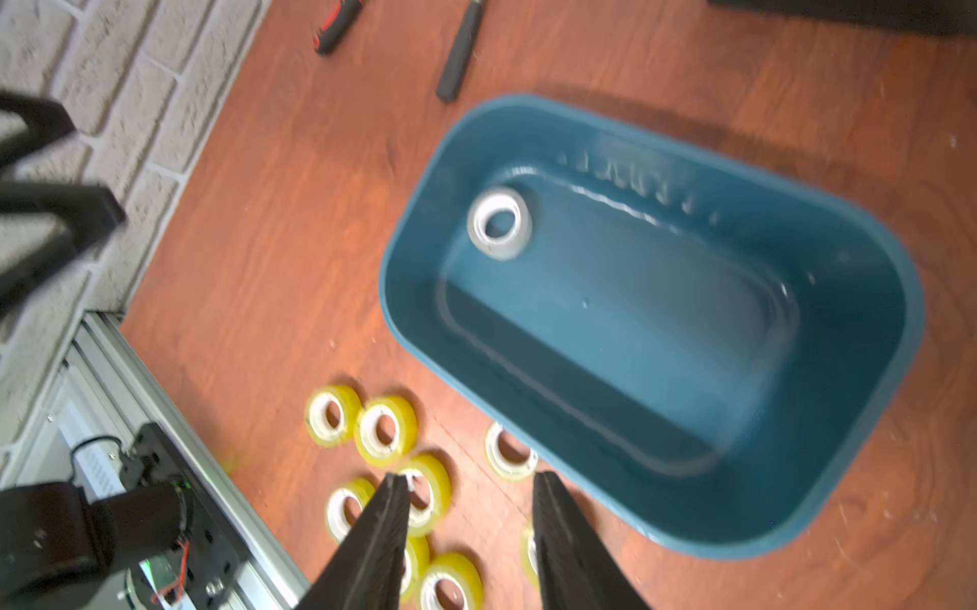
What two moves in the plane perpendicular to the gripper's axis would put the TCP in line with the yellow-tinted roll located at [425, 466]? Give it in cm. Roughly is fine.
4 cm left, then 13 cm down
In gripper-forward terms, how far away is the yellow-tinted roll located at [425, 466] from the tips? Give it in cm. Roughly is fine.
11 cm
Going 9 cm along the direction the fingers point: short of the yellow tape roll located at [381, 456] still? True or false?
True
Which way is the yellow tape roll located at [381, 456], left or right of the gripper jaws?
Left
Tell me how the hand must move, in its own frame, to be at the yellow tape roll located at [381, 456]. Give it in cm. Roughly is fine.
8 cm left, then 13 cm down, then 13 cm forward
